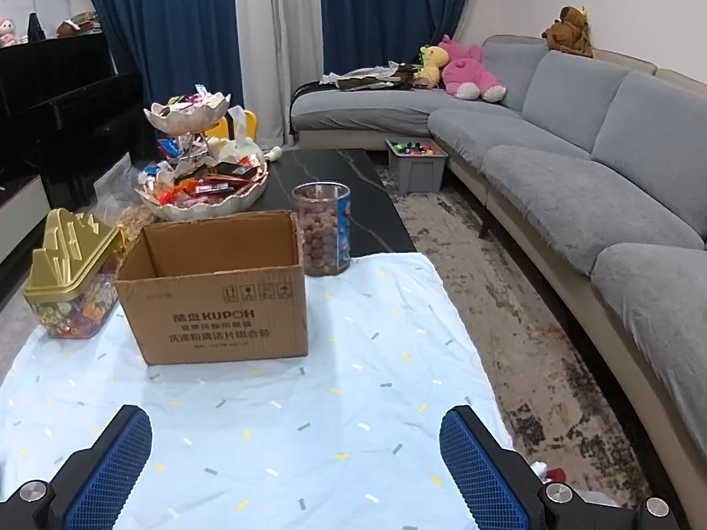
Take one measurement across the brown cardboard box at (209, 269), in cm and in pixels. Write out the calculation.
True span ≈ 20.5 cm
Opposite edges: (206, 219), (215, 361)
Span in pixels = √((215 - 206)² + (361 - 219)²) = 142 px
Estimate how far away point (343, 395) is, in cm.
48.1
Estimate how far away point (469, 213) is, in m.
1.714
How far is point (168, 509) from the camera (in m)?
0.365
